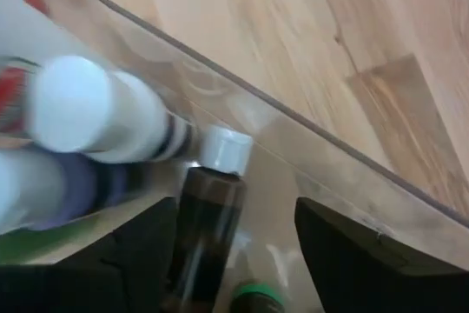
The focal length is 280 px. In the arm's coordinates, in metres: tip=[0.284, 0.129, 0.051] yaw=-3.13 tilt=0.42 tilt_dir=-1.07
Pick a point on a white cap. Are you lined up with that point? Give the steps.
White cap: pixel (227, 144)
Spot straight below the gripper: (254, 192)
Offset right in the image ≈ -0.012 m
Offset up in the image ≈ 0.027 m
Image right, in the arm's axes = (cos(yaw), sin(yaw)) = (cos(-3.13), sin(-3.13)) = (-1.000, -0.012)
Image up, in the arm's axes = (-sin(yaw), cos(yaw)) = (0.012, -1.000)
Move = offset right × image right + offset up × image up = -0.012 × (-1.000, -0.012) + 0.027 × (0.012, -1.000) = (0.012, -0.027) m
Goal = tip + move = (0.284, 0.129) + (0.012, -0.027) = (0.296, 0.102) m
Length of the move = √(0.012² + (-0.027)²) = 0.030 m
Lined up (within 0.02 m)? 0.030 ≥ 0.02, so no
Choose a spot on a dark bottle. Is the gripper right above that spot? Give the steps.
Dark bottle: pixel (213, 190)
Spot straight below the gripper: (254, 192)
Offset right in the image ≈ -0.017 m
Offset up in the image ≈ 0.004 m
Image right, in the arm's axes = (cos(yaw), sin(yaw)) = (cos(-3.13), sin(-3.13)) = (-1.000, -0.012)
Image up, in the arm's axes = (-sin(yaw), cos(yaw)) = (0.012, -1.000)
Move = offset right × image right + offset up × image up = -0.017 × (-1.000, -0.012) + 0.004 × (0.012, -1.000) = (0.017, -0.004) m
Goal = tip + move = (0.284, 0.129) + (0.017, -0.004) = (0.301, 0.125) m
Length of the move = √(0.017² + (-0.004)²) = 0.017 m
Lined up (within 0.02 m)? 0.017 < 0.02, so yes
